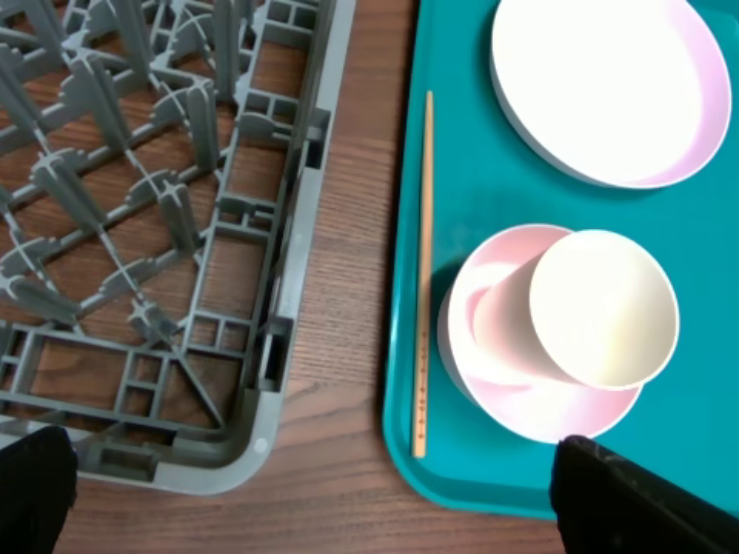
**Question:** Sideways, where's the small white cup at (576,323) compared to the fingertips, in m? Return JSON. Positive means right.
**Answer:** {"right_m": 0.12}

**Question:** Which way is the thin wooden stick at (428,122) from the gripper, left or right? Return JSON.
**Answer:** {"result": "right"}

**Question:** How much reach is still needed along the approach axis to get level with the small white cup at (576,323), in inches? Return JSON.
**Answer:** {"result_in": 5}

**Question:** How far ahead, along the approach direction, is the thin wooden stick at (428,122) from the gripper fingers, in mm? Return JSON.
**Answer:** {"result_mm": 277}

